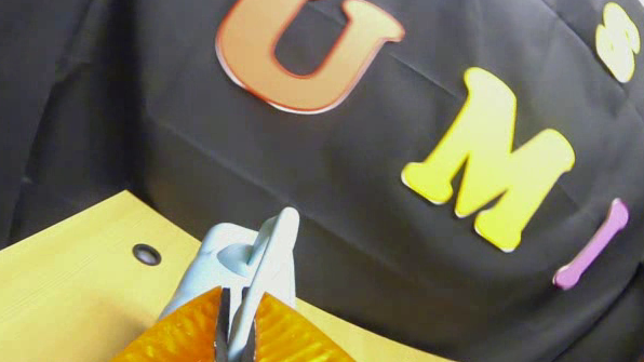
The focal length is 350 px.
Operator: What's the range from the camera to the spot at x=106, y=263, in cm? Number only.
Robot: 41.5
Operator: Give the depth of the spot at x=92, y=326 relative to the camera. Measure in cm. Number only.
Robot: 30.5
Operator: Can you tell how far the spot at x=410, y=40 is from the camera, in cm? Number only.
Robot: 55.7
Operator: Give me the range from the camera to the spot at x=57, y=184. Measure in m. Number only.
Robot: 0.548
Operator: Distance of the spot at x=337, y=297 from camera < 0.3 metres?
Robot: no
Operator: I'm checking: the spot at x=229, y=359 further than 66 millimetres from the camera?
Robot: yes
